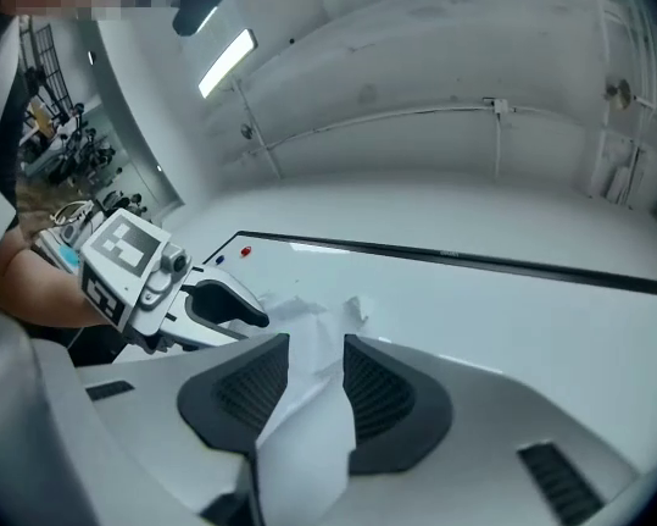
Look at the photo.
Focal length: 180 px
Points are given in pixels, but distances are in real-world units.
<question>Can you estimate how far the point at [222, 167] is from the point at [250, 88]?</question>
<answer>They're about 1912mm apart.</answer>
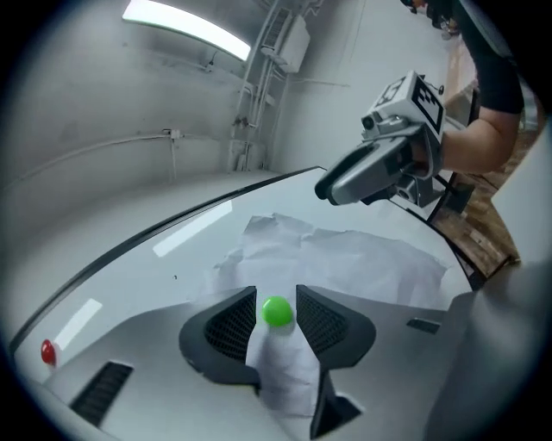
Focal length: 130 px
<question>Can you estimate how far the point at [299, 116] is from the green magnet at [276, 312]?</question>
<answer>They're about 2681mm apart.</answer>
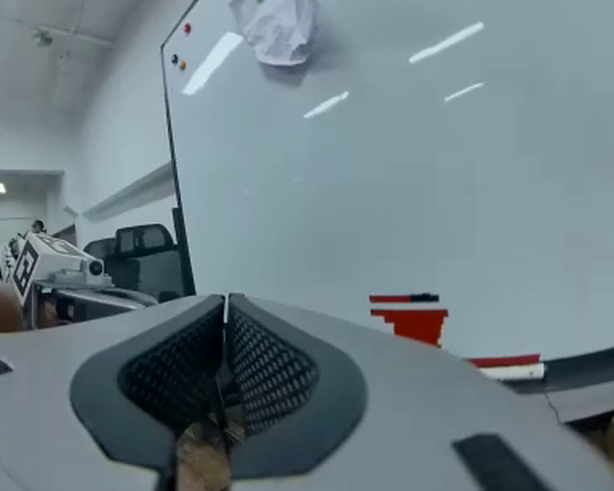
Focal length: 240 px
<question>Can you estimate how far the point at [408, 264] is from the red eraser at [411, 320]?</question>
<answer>They're about 79mm apart.</answer>
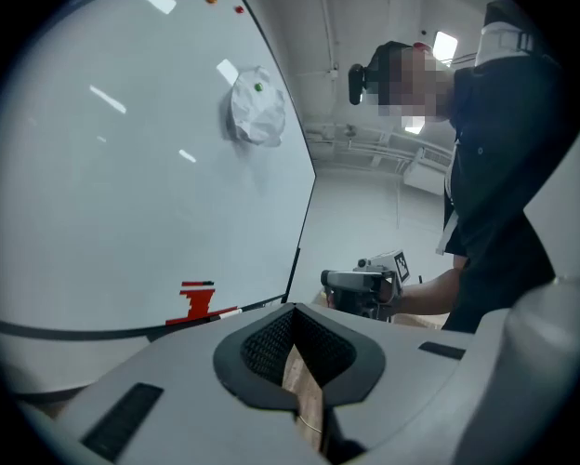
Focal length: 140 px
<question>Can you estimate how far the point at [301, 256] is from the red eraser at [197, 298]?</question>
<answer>They're about 2206mm apart.</answer>
